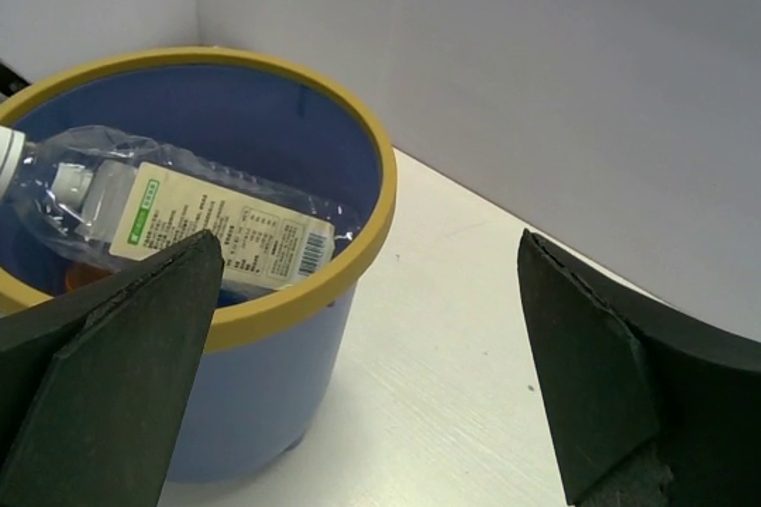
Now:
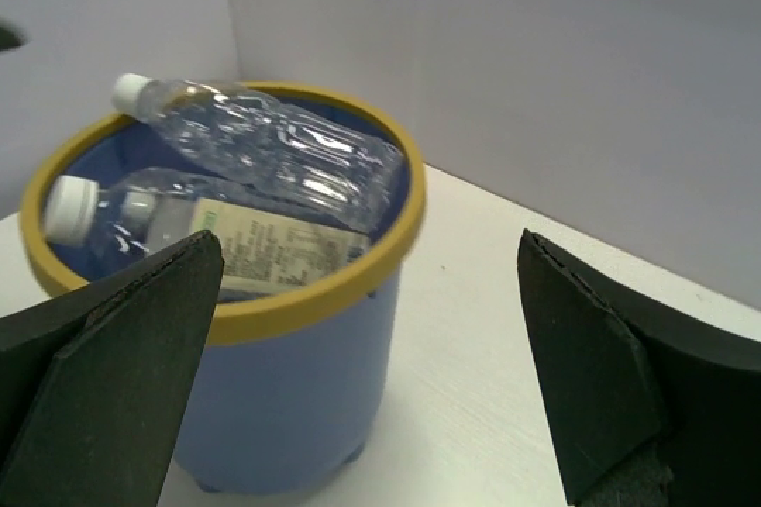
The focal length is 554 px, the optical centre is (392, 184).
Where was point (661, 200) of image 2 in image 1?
[622, 207]
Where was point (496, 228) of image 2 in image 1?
[454, 218]
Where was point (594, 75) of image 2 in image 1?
[572, 73]
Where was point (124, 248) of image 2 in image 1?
[51, 214]
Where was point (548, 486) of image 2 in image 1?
[487, 489]
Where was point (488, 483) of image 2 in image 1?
[426, 483]
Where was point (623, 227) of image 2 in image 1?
[581, 230]
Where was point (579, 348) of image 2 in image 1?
on the gripper
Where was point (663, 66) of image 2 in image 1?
[642, 73]
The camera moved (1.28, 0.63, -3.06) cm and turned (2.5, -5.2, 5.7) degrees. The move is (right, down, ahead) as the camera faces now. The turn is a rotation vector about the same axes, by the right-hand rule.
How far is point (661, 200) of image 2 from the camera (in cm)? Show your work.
Match in image 1: (622, 207)
Lens distortion: small
Without the rotation = (622, 207) rotated by (-2.5, 5.2, -5.7) degrees = (686, 206)
Parallax in x = 686 - 661 = 25 px
Pixels from centre = 686 - 392 = 294 px
Depth = (focal length * move right - pixels from centre * move ahead) / parallax = (554 * 1.28 - 294 * (-3.06)) / 25 = (709.12 - (-899.64)) / 25 = 1608.76 / 25 = 64.4 cm
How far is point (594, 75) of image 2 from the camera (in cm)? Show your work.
Match in image 1: (572, 73)
Lens distortion: small
Without the rotation = (572, 73) rotated by (-2.5, 5.2, -5.7) degrees = (616, 74)
Parallax in x = 616 - 594 = 22 px
Pixels from centre = 616 - 392 = 224 px
Depth = (focal length * move right - pixels from centre * move ahead) / parallax = (554 * 1.28 - 224 * (-3.06)) / 22 = (709.12 - (-685.44)) / 22 = 1394.56 / 22 = 63.4 cm
